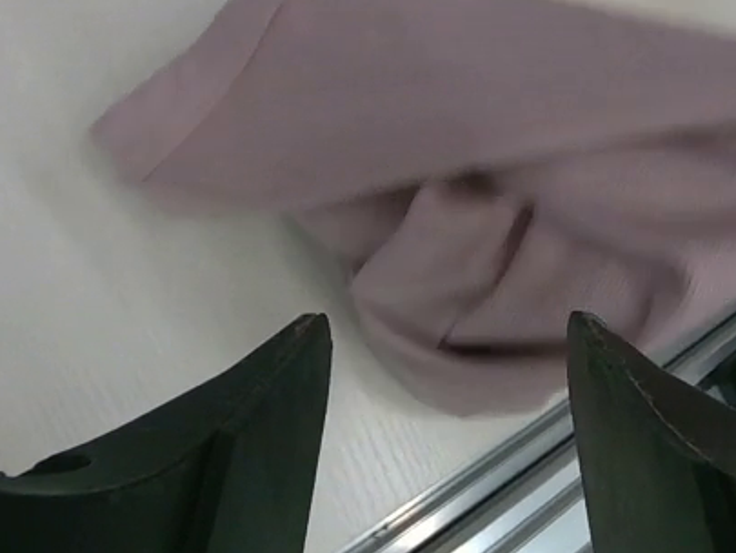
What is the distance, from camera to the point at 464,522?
0.335m

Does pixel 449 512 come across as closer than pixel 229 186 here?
No

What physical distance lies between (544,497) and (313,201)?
19.2 cm

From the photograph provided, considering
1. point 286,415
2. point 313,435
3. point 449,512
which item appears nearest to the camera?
point 286,415

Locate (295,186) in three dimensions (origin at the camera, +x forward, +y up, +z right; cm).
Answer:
(27.6, 3.5, -2.7)

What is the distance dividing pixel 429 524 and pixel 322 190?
0.163 meters

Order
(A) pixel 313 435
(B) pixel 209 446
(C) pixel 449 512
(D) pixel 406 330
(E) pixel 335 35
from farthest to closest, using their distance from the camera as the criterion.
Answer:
1. (C) pixel 449 512
2. (D) pixel 406 330
3. (E) pixel 335 35
4. (A) pixel 313 435
5. (B) pixel 209 446

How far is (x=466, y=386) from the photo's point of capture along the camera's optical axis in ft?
1.030

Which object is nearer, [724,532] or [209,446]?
[724,532]

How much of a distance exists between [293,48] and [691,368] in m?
0.299

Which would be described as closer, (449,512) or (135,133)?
(135,133)

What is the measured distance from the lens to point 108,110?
29.1 centimetres

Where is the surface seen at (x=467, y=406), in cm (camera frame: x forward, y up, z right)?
(32.7, -6.0, 4.6)

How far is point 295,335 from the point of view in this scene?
0.131 metres

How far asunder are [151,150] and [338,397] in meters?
0.131

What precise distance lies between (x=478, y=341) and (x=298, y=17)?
0.147 meters

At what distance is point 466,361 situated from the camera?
1.007ft

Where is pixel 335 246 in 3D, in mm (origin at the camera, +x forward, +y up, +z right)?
(306, 13, -13)

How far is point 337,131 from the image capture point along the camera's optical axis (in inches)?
10.28

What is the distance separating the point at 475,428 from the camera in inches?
13.57

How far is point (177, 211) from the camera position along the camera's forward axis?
30.9cm

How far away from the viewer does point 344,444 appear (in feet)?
1.044

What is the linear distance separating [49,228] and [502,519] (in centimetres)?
23.7
